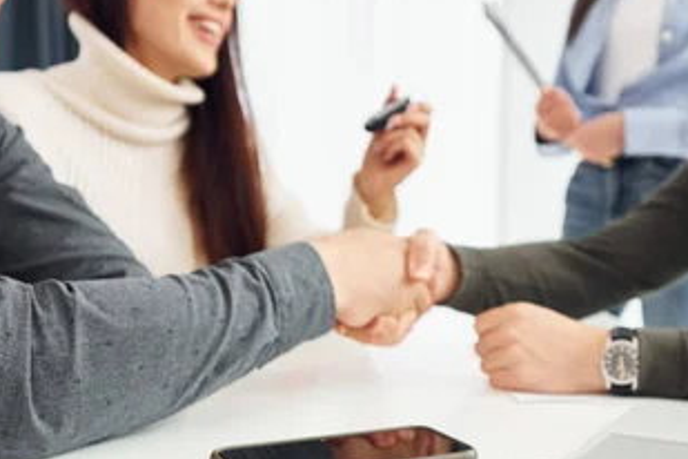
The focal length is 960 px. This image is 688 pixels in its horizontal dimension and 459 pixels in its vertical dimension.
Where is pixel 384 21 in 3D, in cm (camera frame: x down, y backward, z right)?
(-83, -392, 16)

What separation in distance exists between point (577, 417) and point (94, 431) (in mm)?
416

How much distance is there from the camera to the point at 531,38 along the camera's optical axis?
381 centimetres

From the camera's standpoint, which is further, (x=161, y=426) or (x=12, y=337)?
(x=161, y=426)

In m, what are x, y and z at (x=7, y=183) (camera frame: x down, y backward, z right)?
(-0.05, -1.11, -0.38)

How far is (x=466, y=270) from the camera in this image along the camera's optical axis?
1.29 m

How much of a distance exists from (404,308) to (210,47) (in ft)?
2.69

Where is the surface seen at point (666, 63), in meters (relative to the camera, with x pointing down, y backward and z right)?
(-0.32, -1.85, 0.62)

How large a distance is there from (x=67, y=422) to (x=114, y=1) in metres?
1.25

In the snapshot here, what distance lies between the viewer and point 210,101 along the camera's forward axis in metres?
1.84

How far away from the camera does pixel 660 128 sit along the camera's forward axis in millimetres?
1753

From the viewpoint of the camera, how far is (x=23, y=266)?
1.07 meters

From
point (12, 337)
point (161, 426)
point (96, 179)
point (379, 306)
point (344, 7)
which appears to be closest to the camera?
point (12, 337)

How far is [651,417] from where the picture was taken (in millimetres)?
819

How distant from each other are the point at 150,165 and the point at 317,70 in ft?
7.25

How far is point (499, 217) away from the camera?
390 cm

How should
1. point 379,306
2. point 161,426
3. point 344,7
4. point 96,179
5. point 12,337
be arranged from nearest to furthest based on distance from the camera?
point 12,337 → point 161,426 → point 379,306 → point 96,179 → point 344,7

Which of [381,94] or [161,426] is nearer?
[161,426]

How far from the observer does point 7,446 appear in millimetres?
683

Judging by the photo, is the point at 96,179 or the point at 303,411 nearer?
the point at 303,411

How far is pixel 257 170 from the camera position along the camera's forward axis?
1.77 metres

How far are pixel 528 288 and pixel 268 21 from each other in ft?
9.13

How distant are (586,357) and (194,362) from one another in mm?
411
